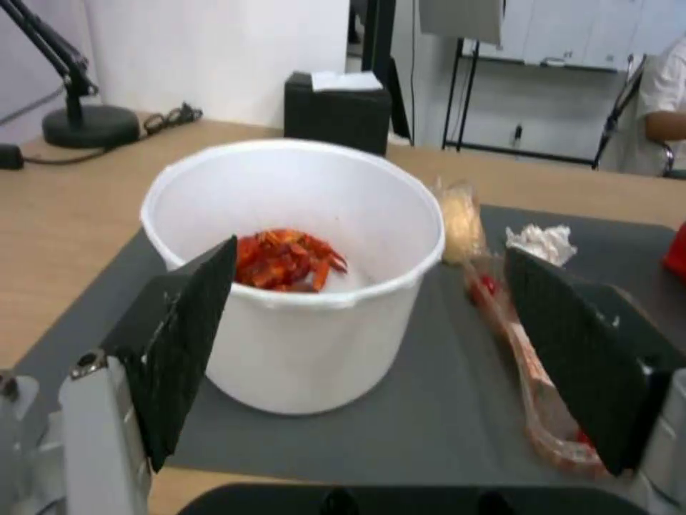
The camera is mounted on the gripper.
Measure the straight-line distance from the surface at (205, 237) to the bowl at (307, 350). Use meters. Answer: Approx. 0.161 meters.
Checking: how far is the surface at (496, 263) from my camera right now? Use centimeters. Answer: Approx. 37.4 centimeters.
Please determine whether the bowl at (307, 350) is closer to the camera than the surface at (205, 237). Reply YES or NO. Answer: YES.
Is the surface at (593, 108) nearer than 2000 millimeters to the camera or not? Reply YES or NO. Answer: NO.
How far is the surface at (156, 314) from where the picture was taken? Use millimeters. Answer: Approx. 84 millimeters.
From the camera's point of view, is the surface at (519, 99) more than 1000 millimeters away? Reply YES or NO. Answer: YES.
